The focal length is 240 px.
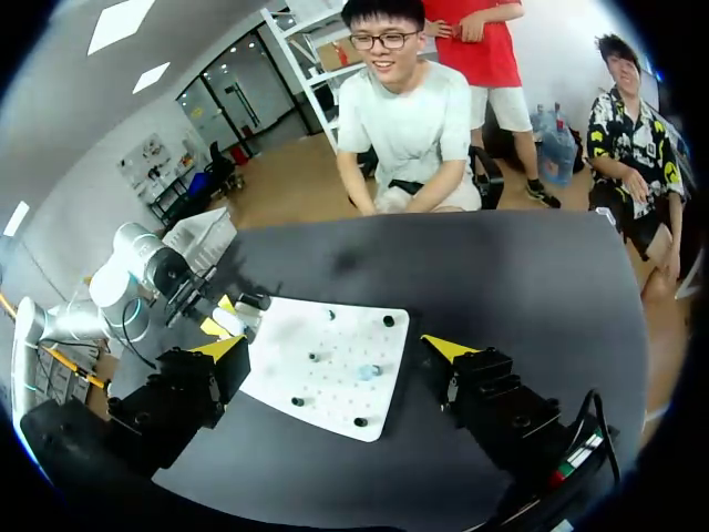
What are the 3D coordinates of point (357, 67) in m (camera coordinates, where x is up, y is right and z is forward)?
(1.258, 0.100, 1.156)

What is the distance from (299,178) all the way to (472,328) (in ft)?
8.550

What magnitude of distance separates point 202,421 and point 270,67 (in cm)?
427.8

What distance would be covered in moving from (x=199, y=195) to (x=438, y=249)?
115.30 inches

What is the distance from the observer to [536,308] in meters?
0.203

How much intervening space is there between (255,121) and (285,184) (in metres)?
2.171

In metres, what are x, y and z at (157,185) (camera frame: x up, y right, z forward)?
(1.223, -3.073, 2.882)

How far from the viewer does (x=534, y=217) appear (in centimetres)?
27.8

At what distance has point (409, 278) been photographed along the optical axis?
308 mm

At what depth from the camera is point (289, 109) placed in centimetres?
335.0

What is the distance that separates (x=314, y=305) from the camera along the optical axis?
33.1cm

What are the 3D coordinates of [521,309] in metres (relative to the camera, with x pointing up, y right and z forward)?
(-0.060, 0.211, 0.213)

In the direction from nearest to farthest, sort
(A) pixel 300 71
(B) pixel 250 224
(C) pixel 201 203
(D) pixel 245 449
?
(D) pixel 245 449, (A) pixel 300 71, (B) pixel 250 224, (C) pixel 201 203

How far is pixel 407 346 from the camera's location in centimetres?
24.8

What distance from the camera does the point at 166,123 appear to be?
3.045m

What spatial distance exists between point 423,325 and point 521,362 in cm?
12.8

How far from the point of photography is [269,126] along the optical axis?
12.105ft

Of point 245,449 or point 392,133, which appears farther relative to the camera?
point 392,133

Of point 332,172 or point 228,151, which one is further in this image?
point 228,151

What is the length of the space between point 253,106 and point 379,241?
437.6cm

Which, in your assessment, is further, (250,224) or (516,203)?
(250,224)

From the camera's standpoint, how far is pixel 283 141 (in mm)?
3876

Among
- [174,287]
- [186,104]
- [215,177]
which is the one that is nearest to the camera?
[174,287]
